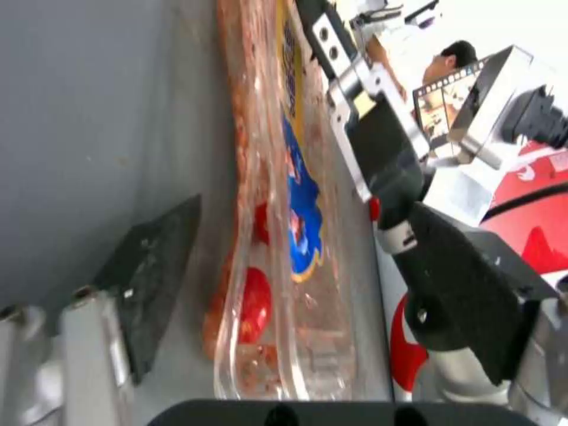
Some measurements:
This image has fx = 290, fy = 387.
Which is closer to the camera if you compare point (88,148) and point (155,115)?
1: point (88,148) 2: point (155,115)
1: point (88,148)
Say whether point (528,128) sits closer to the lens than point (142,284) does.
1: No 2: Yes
1: No
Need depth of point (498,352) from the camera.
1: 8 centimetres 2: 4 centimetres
1: 8 centimetres
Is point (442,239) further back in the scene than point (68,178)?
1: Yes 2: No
1: Yes
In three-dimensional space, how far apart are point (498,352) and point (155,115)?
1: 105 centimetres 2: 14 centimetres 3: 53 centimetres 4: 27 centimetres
2: 14 centimetres
